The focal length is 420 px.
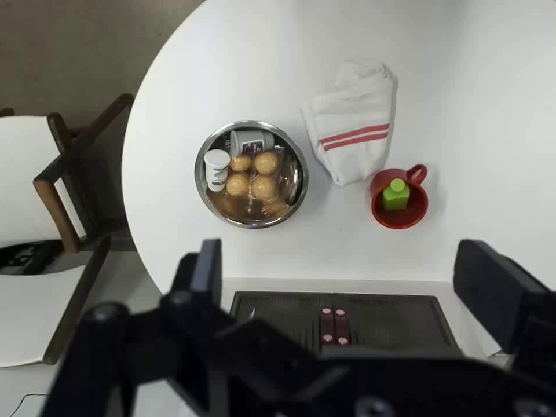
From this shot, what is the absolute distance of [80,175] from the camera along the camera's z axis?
1265mm

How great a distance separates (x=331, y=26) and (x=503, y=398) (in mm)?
709

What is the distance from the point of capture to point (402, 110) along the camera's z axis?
2.441 ft

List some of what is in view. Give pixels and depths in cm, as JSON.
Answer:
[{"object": "striped towel", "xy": [357, 113], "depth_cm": 74.3}, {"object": "round white table", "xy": [511, 144], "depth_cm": 75.0}, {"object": "metal bowl", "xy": [252, 225], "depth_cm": 78.1}, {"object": "green bottle", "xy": [395, 198], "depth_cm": 73.7}]

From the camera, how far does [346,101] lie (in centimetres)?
74.0

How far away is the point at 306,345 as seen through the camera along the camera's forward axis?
29.21 inches

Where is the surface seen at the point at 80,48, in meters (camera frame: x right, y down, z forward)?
(-0.722, -0.587, 1.521)

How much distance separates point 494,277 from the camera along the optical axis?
0.139 meters

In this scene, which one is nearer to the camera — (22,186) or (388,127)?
(388,127)

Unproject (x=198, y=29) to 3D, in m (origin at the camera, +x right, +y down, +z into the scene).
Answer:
(-0.136, -0.309, 0.725)

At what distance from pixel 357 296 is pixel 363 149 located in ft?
0.984

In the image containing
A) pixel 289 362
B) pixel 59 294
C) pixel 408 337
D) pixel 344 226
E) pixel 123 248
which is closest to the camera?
pixel 289 362

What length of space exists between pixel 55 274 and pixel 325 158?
1.150m

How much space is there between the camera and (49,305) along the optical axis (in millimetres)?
1313

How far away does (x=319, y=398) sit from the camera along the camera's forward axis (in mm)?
75

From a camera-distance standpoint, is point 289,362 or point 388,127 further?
point 388,127

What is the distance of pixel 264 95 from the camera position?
758 mm

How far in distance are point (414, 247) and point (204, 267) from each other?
30.34 inches
